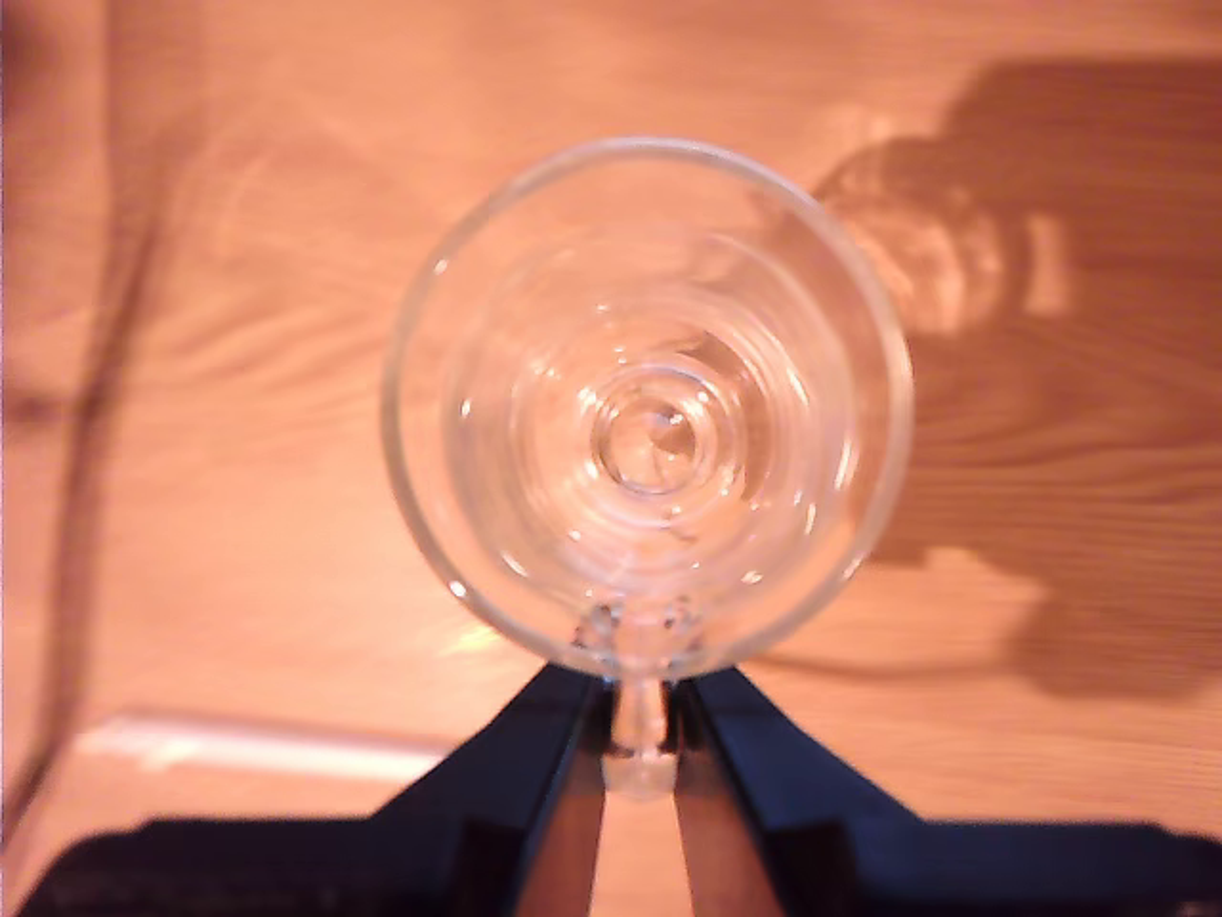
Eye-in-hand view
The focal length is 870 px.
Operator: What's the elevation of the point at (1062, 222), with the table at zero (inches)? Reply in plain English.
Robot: It's 0.0 in up.
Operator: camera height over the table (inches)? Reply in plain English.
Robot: It's 10.2 in up.
